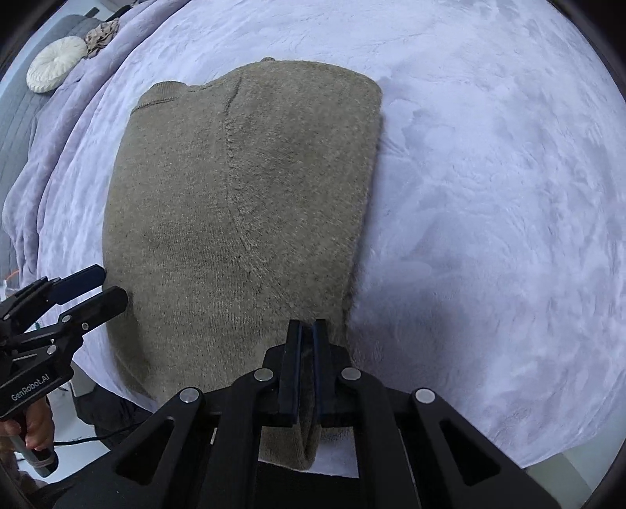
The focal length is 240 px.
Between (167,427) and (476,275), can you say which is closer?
(167,427)

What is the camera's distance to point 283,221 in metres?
0.117

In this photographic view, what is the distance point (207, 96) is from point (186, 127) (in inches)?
1.21

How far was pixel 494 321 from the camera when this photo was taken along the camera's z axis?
109mm

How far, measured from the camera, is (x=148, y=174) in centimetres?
14.0

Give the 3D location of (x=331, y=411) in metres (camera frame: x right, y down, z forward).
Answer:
(0.007, 0.044, 0.064)

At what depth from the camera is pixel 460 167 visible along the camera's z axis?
0.386 feet

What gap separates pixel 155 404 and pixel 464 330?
0.757ft

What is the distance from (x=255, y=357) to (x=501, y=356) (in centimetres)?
14.9

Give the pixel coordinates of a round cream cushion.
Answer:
(55, 65)

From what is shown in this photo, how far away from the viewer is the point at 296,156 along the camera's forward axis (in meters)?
0.116

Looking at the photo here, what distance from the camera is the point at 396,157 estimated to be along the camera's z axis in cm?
12.8

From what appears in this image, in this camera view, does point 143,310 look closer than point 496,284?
No

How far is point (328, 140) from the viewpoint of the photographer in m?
0.112

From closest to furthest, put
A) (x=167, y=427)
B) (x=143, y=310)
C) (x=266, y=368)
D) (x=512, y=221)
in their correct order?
(x=167, y=427)
(x=266, y=368)
(x=512, y=221)
(x=143, y=310)

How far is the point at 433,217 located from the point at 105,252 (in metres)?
0.237

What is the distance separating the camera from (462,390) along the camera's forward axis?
111 mm

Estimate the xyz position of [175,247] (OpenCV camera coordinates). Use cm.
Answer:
(-8.0, -1.2, 13.0)
